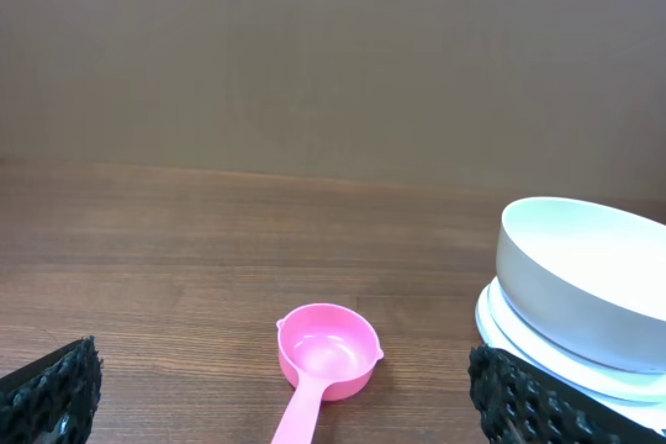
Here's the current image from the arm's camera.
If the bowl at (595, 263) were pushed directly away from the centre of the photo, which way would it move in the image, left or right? right
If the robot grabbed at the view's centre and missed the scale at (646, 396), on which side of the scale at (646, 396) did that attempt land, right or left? left
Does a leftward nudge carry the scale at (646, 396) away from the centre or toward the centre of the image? toward the centre
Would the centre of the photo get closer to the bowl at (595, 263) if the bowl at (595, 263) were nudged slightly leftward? yes
